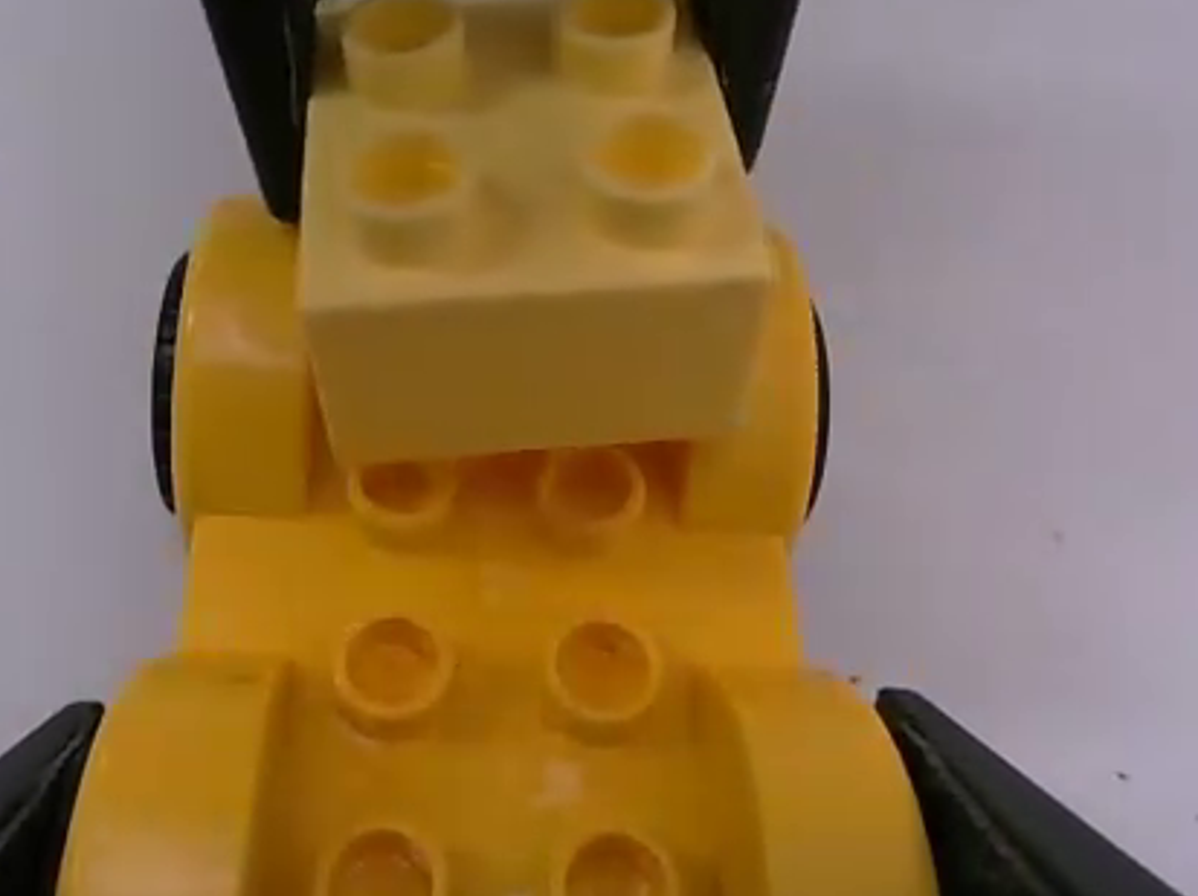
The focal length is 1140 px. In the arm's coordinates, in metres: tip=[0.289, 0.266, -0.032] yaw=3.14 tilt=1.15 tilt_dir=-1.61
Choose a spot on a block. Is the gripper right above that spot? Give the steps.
Block: pixel (538, 268)
Spot straight below the gripper: (496, 763)
Error right in the image ≈ 0.000 m
Error up in the image ≈ 0.022 m
Image right, in the arm's axes = (cos(yaw), sin(yaw)) = (cos(3.14), sin(3.14)) = (-1.000, 0.002)
Image up, in the arm's axes = (-sin(yaw), cos(yaw)) = (-0.002, -1.000)
Move = error right × image right + error up × image up = 0.000 × (-1.000, 0.002) + 0.022 × (-0.002, -1.000) = (0.000, -0.022) m
New position = tip + move = (0.289, 0.266) + (0.000, -0.022) = (0.289, 0.244) m
Length of the move = √(0.000² + (-0.022)²) = 0.022 m
Lined up (within 0.02 m)? 0.022 ≥ 0.02, so no
